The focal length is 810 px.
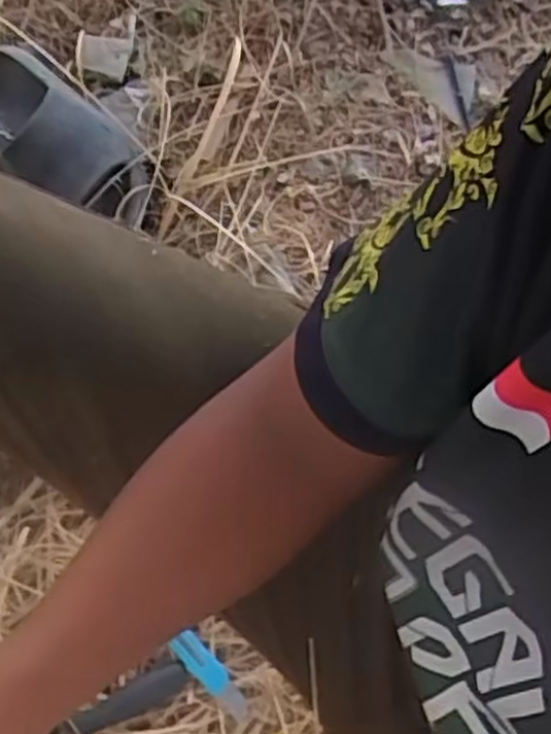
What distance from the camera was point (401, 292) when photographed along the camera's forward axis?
0.306 meters

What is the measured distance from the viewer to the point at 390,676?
1.452ft

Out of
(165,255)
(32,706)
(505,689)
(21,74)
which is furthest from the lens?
(21,74)

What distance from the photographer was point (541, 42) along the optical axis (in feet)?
2.814

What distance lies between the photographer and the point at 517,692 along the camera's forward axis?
0.326 m

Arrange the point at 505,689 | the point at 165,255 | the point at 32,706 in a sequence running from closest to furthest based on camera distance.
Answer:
the point at 505,689 < the point at 32,706 < the point at 165,255

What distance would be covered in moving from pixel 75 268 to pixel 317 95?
0.517m

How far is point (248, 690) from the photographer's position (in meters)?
0.752

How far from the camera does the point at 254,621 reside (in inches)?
18.96

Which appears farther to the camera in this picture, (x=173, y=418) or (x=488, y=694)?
(x=173, y=418)

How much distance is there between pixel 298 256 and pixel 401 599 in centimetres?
48.2

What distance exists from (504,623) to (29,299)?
262 millimetres

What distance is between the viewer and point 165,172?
0.837 metres

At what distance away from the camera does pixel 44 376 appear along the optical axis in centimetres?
41.5

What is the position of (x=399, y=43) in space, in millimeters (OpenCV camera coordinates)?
(131, -345, 847)

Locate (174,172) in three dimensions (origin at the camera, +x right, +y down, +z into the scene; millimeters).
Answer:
(-108, -208, 844)

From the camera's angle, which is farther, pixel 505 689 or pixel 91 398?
pixel 91 398

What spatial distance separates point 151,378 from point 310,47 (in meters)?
0.565

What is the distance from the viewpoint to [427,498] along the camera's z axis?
339 millimetres

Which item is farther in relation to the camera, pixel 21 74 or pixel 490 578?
pixel 21 74

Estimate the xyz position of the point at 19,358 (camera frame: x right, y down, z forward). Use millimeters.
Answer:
(-133, -4, 411)

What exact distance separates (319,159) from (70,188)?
260 mm

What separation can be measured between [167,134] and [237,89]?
9.0 cm
